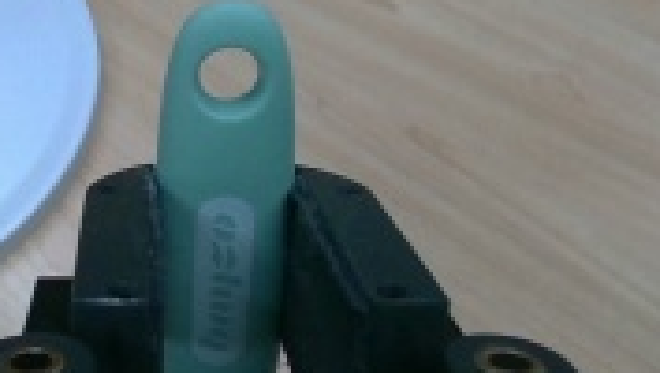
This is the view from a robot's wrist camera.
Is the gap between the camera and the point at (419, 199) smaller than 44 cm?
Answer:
Yes.
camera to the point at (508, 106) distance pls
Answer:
35.0 cm from the camera.
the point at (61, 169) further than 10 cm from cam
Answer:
Yes.
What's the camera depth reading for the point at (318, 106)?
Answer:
Somewhere near 33.5 cm.
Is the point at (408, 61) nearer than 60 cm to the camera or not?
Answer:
Yes.
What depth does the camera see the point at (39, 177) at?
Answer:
Estimated at 28.5 cm.
